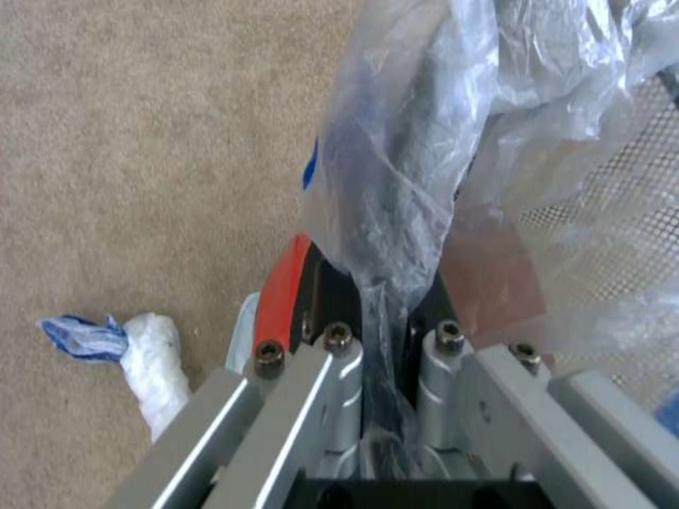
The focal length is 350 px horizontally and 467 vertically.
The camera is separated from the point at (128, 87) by 43 centimetres.
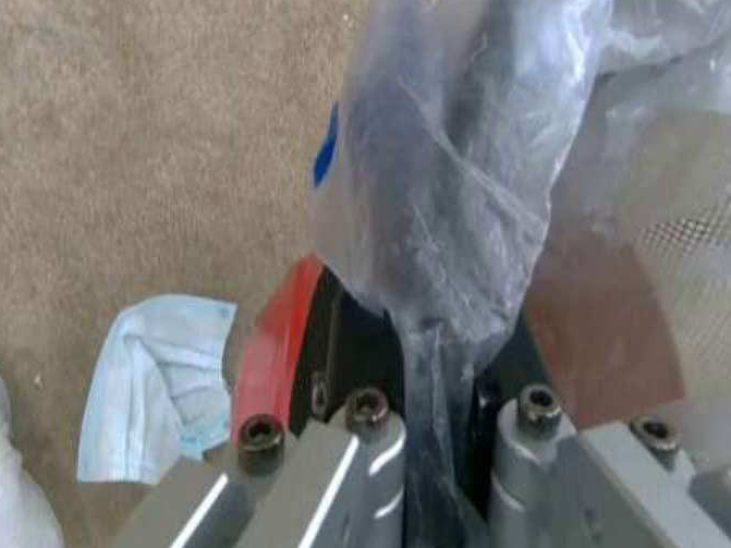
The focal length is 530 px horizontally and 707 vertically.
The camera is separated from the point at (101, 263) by 41 centimetres.
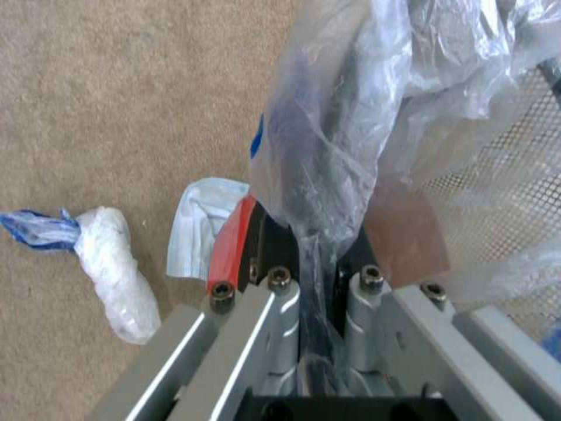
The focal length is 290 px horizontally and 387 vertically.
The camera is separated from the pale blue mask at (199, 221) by 37 centimetres.
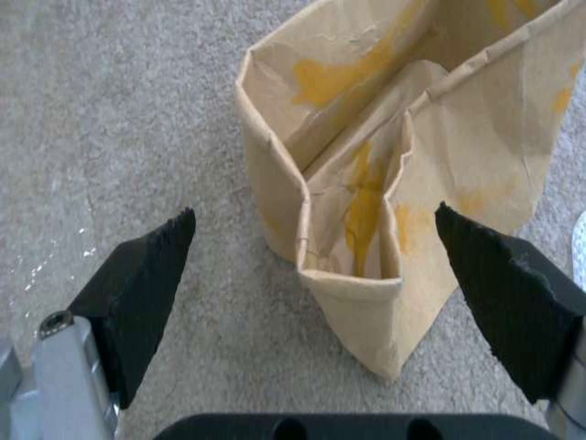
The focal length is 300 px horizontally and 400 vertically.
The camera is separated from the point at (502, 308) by 9 centimetres.
